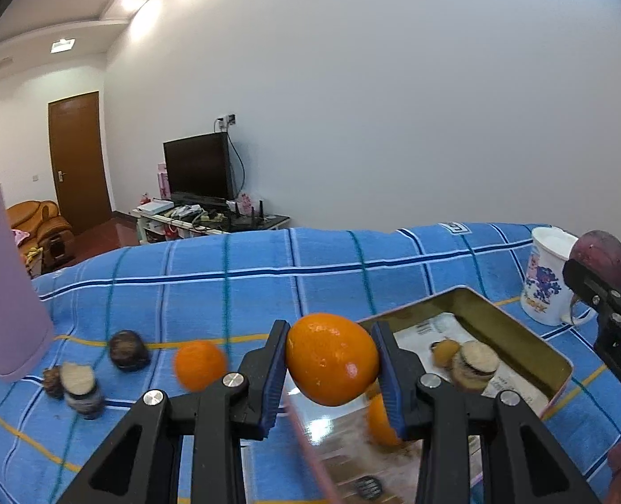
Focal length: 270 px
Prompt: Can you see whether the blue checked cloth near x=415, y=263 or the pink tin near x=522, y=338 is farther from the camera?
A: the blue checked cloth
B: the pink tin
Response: A

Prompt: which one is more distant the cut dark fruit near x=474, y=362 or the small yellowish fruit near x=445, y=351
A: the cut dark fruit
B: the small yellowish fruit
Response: B

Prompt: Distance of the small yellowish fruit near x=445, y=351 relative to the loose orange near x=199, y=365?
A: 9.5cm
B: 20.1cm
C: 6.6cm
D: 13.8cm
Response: B

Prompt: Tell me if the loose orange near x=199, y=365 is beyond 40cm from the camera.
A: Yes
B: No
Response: B

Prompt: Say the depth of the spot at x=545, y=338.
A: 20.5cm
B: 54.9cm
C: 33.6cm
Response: A

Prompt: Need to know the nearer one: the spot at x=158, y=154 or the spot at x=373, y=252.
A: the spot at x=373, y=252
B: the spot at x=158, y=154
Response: A

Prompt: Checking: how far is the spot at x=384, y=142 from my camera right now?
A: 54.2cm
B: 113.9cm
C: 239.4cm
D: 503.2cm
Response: B

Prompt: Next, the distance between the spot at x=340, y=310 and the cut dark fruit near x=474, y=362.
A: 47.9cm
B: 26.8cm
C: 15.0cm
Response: C

